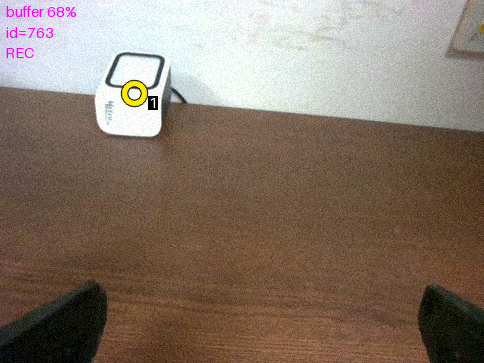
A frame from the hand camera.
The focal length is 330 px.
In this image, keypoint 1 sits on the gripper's left.
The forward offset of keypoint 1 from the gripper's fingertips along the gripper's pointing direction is 388 mm.
